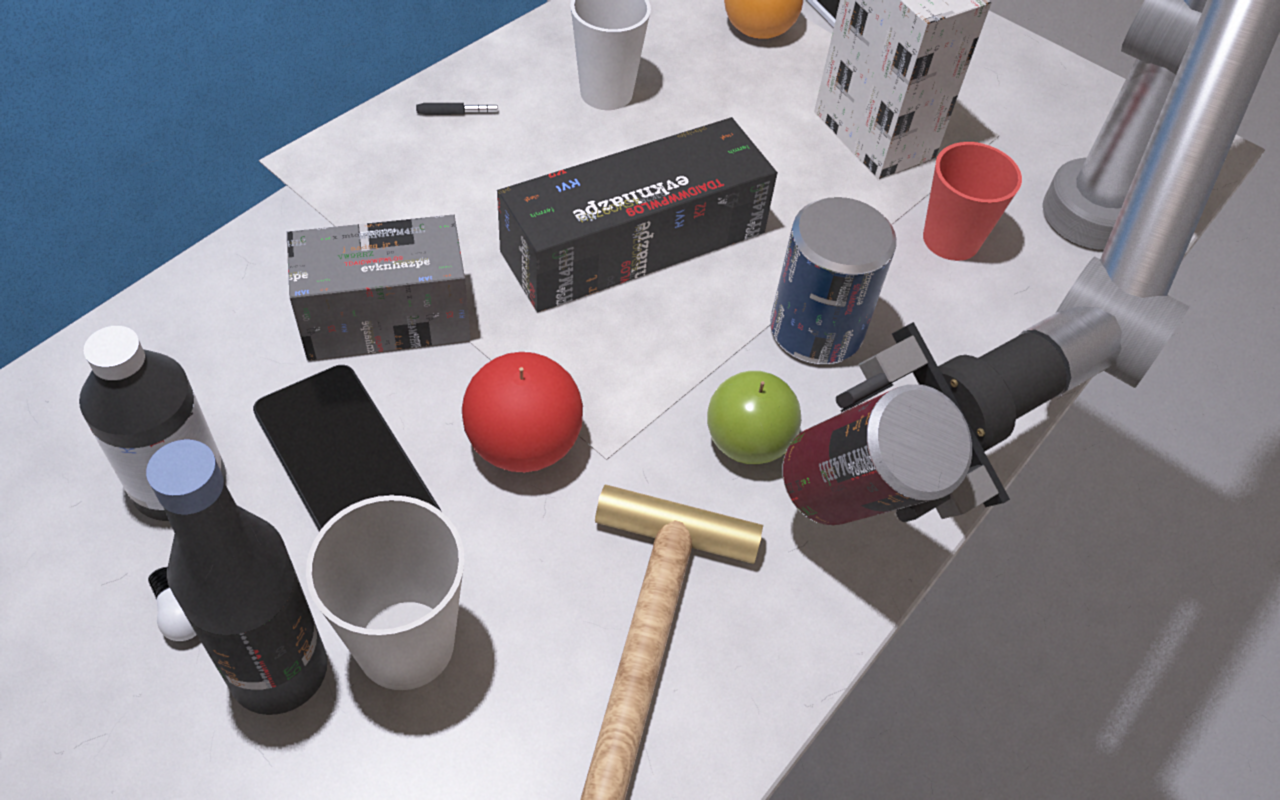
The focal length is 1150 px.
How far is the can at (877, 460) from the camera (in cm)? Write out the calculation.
Real span ≈ 6.3 cm
Edges: (862, 403), (890, 510)
Span in pixels = √((890 − 862)² + (510 − 403)²) = 111 px
Distance = focal length × real span ÷ span in pixels = 1150 × 6.3 ÷ 111 = 65.3 cm
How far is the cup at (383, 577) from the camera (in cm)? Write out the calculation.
Real span ≈ 11.3 cm
Edges: (371, 679), (393, 496)
Span in pixels = √((393 − 371)² + (679 − 496)²) = 184 px
Distance = focal length × real span ÷ span in pixels = 1150 × 11.3 ÷ 184 = 70.6 cm
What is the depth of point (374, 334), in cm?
83.8
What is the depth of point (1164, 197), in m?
0.737
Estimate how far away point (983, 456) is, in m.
0.708
